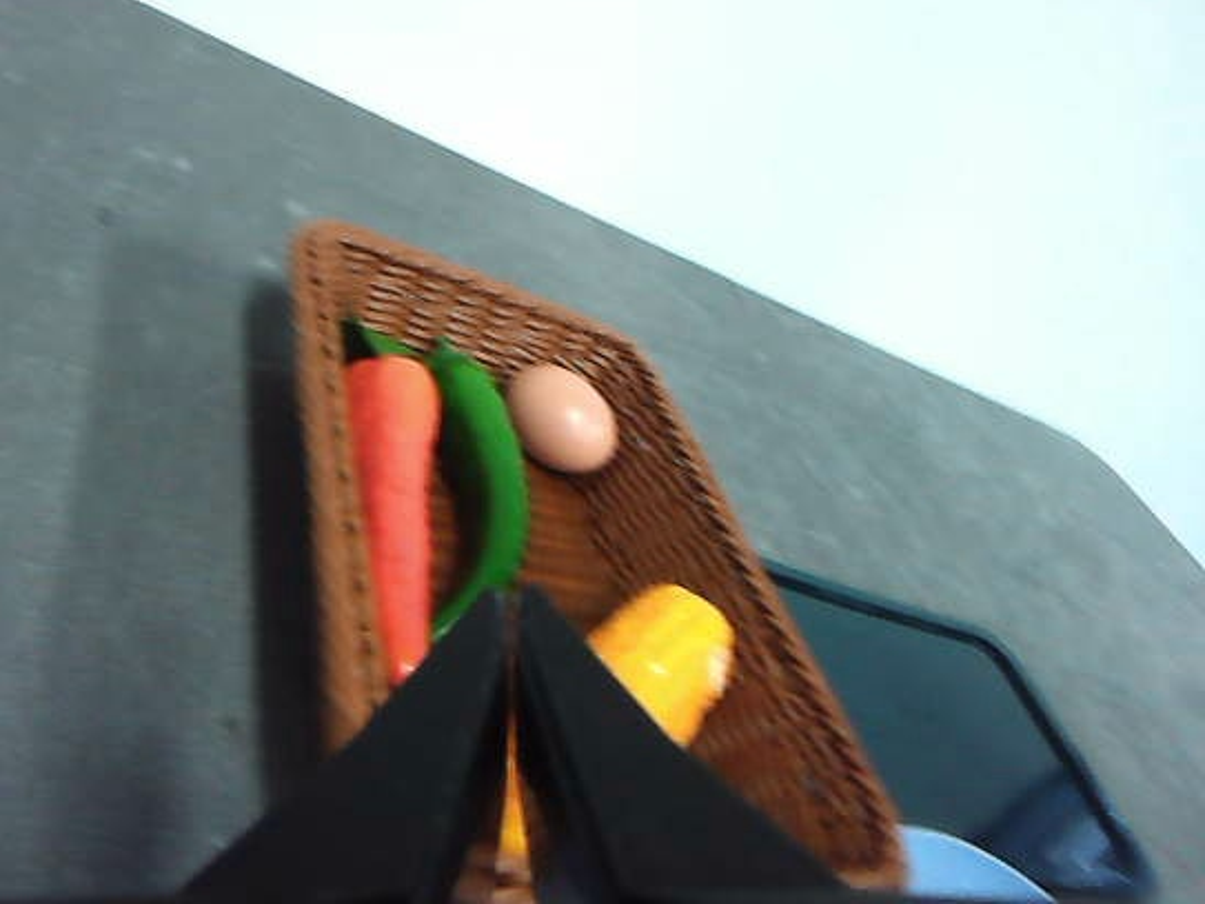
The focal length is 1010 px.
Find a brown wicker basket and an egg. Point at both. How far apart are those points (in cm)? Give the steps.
Brown wicker basket: at (624, 527), depth ≈ 45.5 cm
Egg: at (566, 425), depth ≈ 46.4 cm
Gap across the image ≈ 5.2 cm
Depth gap = 46.4 − 45.5 = 0.9 cm
Straight-line distance = √(gap across the image² + depth gap²) = √(5.2² + 0.9²) = 5.3 cm
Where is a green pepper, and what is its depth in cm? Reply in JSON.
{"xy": [482, 460], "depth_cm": 41.1}
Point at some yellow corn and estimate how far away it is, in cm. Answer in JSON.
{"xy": [664, 643], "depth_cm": 34.5}
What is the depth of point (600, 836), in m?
0.072
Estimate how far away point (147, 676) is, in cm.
30.3
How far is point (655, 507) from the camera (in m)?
0.452
